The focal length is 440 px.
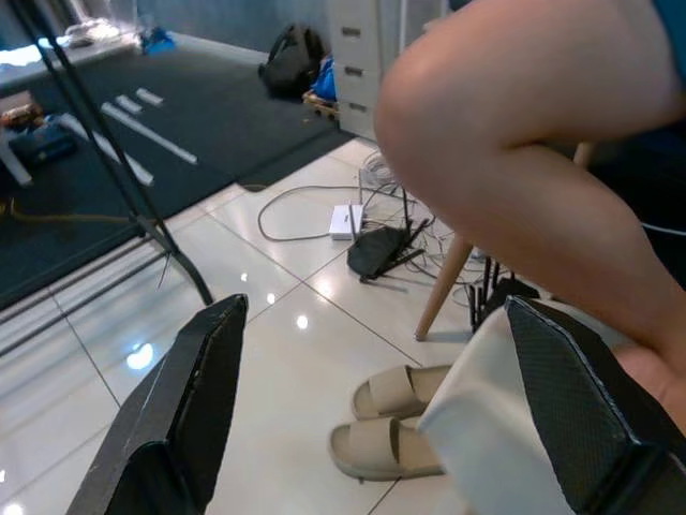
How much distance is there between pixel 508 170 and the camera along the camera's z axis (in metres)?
0.338

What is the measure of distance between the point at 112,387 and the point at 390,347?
70.2 centimetres

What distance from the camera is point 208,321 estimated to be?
92 millimetres

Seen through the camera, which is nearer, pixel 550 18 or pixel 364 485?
pixel 550 18

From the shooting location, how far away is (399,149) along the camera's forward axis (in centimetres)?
35.2

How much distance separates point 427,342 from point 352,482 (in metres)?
0.351

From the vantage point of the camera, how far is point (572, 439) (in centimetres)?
8.0

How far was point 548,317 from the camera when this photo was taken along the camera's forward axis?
9.7 cm

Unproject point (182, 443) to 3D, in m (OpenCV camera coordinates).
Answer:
(-0.026, 0.030, 0.068)

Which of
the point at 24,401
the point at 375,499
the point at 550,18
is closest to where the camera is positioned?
the point at 550,18

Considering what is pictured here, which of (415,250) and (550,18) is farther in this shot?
(415,250)

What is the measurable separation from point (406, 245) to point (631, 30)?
3.046 ft

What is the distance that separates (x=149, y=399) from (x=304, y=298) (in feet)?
3.577

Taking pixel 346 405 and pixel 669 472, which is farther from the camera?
pixel 346 405

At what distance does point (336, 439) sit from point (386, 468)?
0.114 metres

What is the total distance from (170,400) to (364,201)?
1395mm

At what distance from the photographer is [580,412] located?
7.8 cm

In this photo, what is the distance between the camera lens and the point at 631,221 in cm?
33.7

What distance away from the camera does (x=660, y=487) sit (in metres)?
0.067

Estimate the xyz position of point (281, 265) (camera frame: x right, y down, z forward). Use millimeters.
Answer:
(-186, 38, 1274)

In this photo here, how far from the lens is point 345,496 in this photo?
76.6 centimetres

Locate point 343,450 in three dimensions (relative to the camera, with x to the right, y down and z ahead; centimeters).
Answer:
(-0.2, 36.4, 79.3)

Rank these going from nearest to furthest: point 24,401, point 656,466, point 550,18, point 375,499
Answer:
point 656,466 → point 550,18 → point 375,499 → point 24,401
